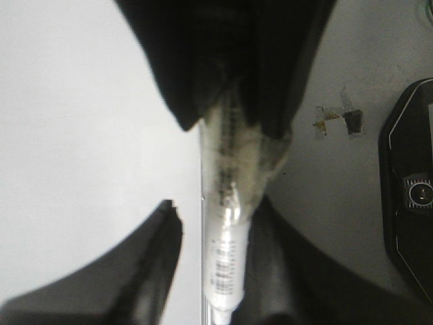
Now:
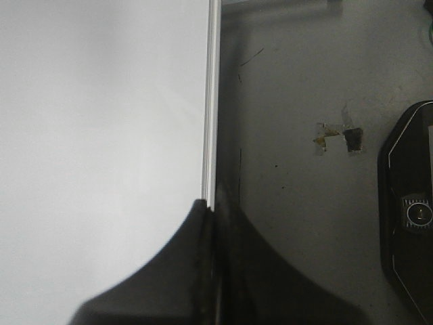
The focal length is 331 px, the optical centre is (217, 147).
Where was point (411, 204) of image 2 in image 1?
[412, 184]
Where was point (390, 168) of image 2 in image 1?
[390, 149]
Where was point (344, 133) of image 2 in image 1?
[344, 115]
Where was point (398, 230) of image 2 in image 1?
[400, 210]
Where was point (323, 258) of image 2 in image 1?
[326, 242]
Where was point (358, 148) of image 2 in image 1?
[359, 130]
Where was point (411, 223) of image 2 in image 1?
[413, 204]
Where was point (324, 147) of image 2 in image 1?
[324, 131]
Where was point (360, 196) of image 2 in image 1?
[361, 178]
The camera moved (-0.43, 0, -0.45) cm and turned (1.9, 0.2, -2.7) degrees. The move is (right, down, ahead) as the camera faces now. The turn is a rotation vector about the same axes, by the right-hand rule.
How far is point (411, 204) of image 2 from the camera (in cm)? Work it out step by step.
Same point in image 1: (412, 184)
Lens distortion: small
Corrected for the turn = (412, 184) rotated by (-1.9, -0.2, 2.7) degrees = (409, 204)
Shift in x = 409 - 411 = -2 px, too small to triangulate
Depth ≈ 72.8 cm
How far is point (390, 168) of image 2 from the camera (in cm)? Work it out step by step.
Same point in image 1: (390, 149)
Lens distortion: small
Corrected for the turn = (390, 149) rotated by (-1.9, -0.2, 2.7) degrees = (388, 168)
Shift in x = 388 - 390 = -2 px, too small to triangulate
Depth ≈ 80.7 cm
